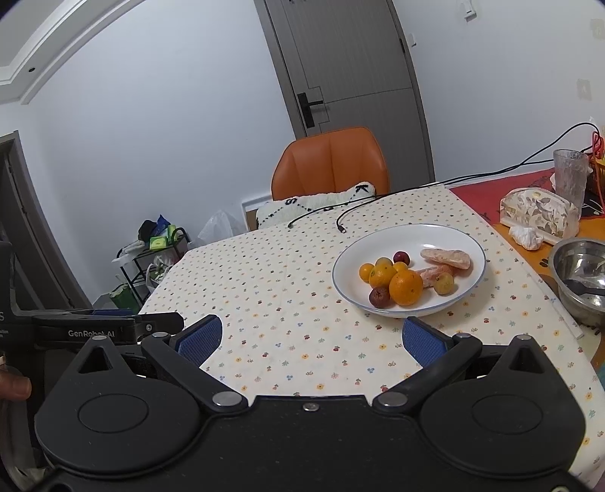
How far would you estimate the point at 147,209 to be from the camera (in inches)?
75.24

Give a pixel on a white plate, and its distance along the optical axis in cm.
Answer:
(378, 242), 43.5 cm

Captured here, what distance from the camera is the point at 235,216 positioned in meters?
1.928

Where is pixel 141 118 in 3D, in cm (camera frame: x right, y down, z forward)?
(-121.9, -94.3, 159.8)

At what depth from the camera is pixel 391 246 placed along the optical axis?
43.0 cm

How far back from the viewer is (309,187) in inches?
43.44

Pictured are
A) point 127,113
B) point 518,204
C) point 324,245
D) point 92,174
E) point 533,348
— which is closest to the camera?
point 533,348

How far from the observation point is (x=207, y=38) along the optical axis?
138.0cm

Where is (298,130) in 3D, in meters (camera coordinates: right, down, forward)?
(-0.080, -0.762, 1.700)

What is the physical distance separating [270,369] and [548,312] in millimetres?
330

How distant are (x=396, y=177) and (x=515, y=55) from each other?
4.146ft

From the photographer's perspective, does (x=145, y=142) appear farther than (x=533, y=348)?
Yes

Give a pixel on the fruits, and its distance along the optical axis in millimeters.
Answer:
(405,286), 311 millimeters

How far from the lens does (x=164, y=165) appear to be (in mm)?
1774

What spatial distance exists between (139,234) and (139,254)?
0.151m

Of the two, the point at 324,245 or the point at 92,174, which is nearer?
the point at 324,245

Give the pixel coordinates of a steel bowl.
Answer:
(567,257)

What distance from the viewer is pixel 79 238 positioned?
6.537ft

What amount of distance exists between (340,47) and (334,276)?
1.703 metres

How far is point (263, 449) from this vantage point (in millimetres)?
42
